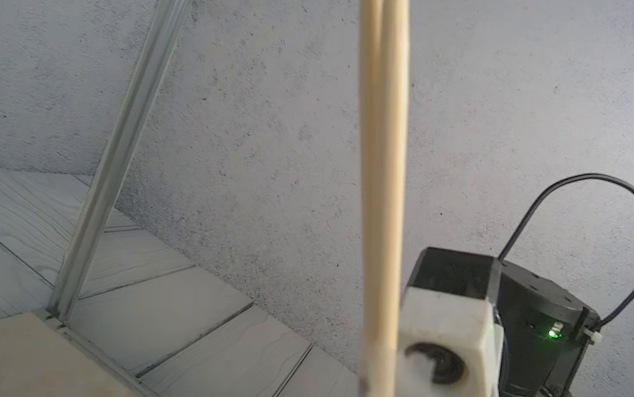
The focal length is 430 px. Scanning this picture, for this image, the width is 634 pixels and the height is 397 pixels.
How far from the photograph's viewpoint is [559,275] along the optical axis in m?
0.585

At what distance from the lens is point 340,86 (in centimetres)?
69.4

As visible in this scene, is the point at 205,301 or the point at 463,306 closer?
the point at 463,306

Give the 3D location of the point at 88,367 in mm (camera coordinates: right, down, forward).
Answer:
(-376, 268, 747)

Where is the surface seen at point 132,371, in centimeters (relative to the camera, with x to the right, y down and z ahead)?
(-33.0, 30.0, 80.6)

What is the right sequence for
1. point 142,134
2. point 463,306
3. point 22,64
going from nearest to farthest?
1. point 463,306
2. point 22,64
3. point 142,134

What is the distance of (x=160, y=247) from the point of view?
80.5 centimetres

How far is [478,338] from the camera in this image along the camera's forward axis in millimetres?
119

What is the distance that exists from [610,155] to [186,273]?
0.705 m

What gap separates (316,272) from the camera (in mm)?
720

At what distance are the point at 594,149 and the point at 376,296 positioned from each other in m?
0.629

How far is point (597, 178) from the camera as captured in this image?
0.560 meters

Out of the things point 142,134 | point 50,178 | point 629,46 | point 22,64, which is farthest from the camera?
point 142,134

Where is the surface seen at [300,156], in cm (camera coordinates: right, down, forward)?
(-2.2, -6.2, 72.2)

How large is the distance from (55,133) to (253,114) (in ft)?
0.999

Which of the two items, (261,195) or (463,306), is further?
(261,195)

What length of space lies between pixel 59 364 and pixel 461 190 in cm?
69.4

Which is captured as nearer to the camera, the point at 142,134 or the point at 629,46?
the point at 629,46

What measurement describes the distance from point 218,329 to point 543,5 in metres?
0.707

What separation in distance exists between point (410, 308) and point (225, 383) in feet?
2.338

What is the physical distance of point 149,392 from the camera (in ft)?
2.495

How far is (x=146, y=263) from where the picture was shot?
2.659ft

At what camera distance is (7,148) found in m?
0.676
